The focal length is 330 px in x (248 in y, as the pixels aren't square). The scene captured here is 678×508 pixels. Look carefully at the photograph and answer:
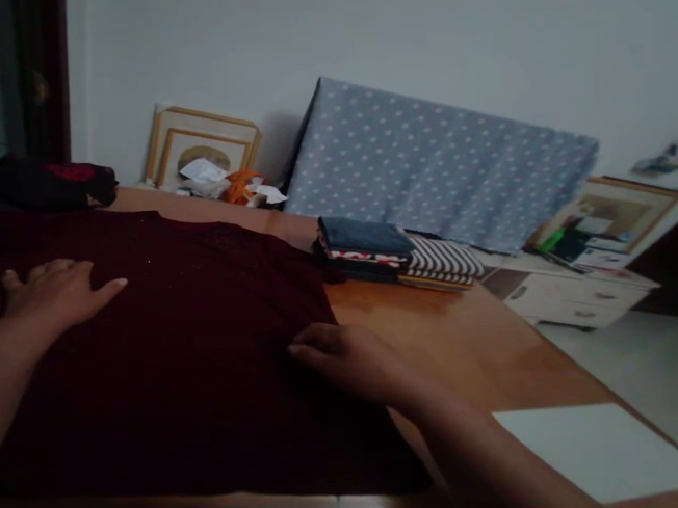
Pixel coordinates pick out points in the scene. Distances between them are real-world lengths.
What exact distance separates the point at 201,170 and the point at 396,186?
89.6 cm

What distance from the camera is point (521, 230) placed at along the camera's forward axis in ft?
6.421

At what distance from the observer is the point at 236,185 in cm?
134.7

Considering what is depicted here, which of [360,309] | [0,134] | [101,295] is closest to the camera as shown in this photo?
[101,295]

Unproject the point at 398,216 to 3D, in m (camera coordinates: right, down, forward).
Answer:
(0.276, -0.244, 1.696)

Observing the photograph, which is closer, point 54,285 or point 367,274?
point 54,285

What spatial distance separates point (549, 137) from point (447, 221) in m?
0.632

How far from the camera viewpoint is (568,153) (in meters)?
1.615

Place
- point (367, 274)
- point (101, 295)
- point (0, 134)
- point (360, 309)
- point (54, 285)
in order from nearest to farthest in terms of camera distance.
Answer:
point (54, 285) < point (101, 295) < point (360, 309) < point (367, 274) < point (0, 134)

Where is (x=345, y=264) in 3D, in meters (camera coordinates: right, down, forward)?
(0.010, 0.027, 0.672)

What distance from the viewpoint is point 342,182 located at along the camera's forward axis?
1477 mm

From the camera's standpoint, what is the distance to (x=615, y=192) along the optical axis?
2232 millimetres

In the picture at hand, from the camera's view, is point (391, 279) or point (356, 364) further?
point (391, 279)

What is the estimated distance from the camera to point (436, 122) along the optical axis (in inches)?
55.84

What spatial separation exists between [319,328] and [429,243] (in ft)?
1.379

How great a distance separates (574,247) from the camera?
7.988 feet

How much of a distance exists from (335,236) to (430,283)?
232 mm

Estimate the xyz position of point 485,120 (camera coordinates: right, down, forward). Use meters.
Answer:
(0.577, -0.722, 1.442)

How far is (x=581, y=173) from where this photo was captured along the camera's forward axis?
1.753m

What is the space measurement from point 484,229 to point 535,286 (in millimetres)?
474

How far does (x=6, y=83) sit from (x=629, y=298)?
3401 millimetres

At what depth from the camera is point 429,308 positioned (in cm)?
68.1

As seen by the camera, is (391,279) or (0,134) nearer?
(391,279)
